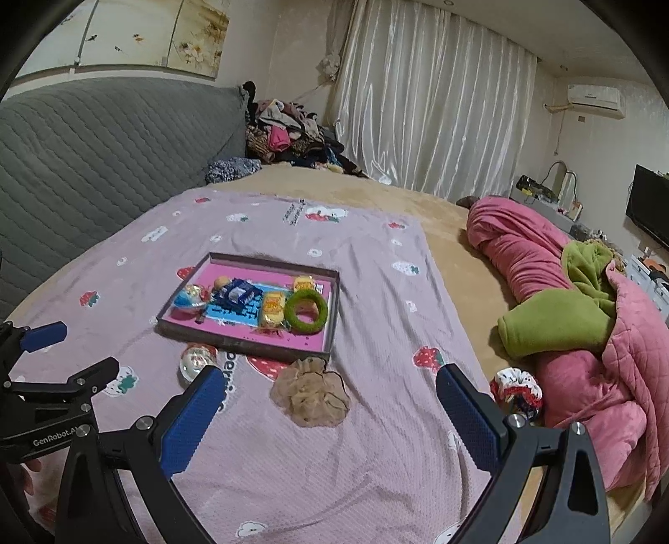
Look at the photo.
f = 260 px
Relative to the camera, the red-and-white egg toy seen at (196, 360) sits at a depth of 30.0 cm.
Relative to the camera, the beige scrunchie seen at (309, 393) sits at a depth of 29.4 cm.
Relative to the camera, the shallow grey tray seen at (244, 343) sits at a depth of 37.0 cm.
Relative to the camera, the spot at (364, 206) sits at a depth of 106.8 cm.
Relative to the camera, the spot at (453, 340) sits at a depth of 46.0 cm.
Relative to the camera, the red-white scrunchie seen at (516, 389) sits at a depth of 31.8 cm.
